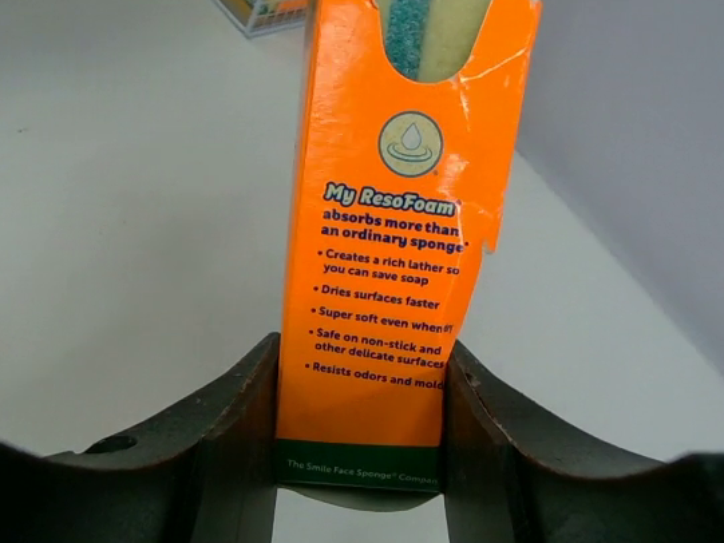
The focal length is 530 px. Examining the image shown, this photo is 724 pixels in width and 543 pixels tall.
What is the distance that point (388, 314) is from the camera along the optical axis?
118 mm

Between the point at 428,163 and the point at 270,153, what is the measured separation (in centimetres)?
30.1

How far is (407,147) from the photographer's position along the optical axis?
0.367ft

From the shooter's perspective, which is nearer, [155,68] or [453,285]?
[453,285]

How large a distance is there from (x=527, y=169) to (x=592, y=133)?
7.9cm

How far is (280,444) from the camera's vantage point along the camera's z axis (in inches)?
4.84

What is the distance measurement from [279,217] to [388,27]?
267 mm

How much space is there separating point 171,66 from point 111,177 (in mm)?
118

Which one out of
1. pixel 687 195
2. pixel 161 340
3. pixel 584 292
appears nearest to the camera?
pixel 161 340

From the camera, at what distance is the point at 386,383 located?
0.395 ft

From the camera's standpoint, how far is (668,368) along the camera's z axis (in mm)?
518

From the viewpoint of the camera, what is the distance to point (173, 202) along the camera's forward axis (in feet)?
1.088

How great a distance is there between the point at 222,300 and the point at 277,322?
0.036 metres

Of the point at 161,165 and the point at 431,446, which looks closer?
the point at 431,446

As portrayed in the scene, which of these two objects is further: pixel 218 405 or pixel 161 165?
pixel 161 165

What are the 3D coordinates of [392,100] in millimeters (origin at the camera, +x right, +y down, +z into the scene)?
(7, -36, 110)

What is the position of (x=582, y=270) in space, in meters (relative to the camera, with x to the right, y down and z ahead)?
(0.226, -0.001, 0.530)

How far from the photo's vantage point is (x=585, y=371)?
0.449 m

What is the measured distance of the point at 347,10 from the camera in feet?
0.353

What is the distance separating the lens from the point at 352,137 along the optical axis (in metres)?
0.111

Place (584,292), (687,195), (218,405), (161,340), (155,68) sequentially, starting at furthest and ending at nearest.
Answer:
(687,195) > (584,292) > (155,68) > (161,340) > (218,405)

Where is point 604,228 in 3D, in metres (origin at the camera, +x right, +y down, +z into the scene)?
(0.283, -0.051, 0.604)

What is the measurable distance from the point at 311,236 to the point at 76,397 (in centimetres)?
19.7
